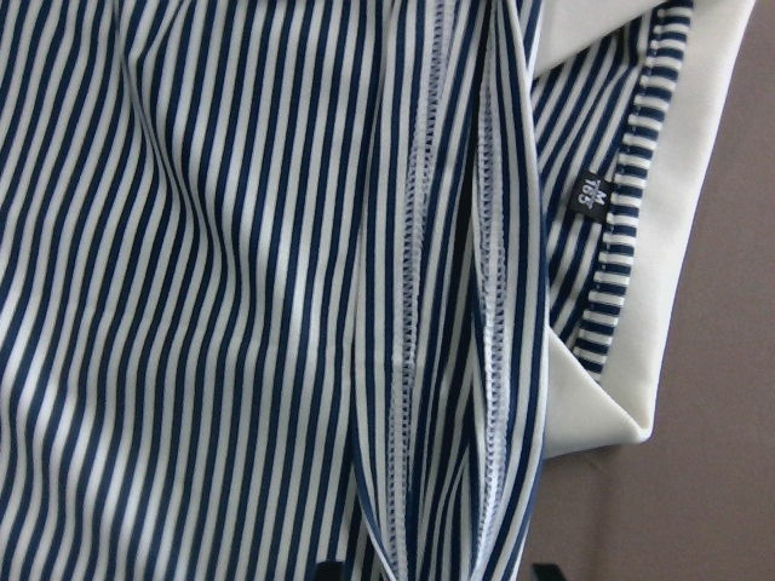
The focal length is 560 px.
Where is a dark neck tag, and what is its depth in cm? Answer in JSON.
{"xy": [590, 196], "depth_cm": 18.7}
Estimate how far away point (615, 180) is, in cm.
18.9
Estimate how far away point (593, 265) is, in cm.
18.8
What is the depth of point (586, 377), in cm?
18.1
